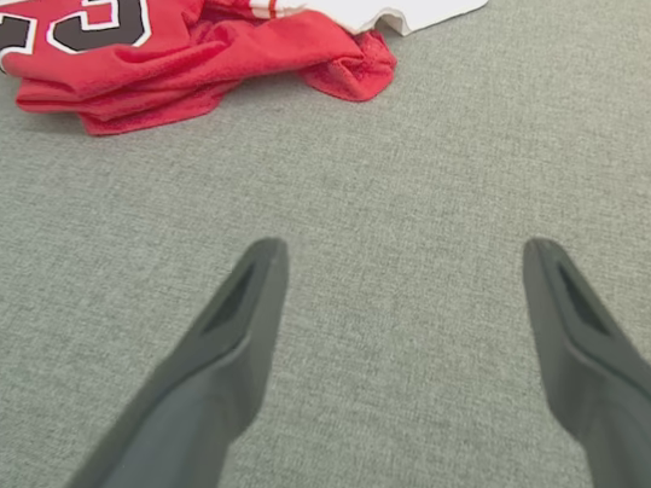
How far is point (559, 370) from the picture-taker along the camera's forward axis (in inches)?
3.19

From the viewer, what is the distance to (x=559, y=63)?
31.1cm

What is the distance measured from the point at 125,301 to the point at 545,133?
195 millimetres

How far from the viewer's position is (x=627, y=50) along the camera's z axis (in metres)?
0.32

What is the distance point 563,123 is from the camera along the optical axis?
27.2 centimetres

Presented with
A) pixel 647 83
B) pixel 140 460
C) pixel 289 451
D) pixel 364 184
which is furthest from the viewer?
pixel 647 83

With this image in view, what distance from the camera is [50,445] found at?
188 millimetres

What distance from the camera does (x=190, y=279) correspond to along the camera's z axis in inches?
8.51

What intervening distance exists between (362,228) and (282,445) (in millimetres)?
86

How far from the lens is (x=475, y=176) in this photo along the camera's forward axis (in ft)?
0.81

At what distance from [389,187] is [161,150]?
9.9cm

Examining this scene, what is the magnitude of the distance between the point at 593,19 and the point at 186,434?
0.37 metres

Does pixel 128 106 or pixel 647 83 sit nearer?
pixel 128 106

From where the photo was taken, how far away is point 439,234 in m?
0.23

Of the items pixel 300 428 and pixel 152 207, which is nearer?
pixel 300 428

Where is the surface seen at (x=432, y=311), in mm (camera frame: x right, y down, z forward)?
(38, 24, 208)

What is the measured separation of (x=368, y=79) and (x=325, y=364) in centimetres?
15.2

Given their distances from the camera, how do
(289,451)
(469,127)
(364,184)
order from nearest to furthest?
1. (289,451)
2. (364,184)
3. (469,127)

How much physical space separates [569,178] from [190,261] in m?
0.16

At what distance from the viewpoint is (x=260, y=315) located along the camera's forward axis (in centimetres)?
9.1

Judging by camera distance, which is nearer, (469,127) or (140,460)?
(140,460)

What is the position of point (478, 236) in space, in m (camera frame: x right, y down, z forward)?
(0.061, -0.003, 0.228)

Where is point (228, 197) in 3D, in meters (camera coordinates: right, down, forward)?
(-0.038, -0.019, 0.240)
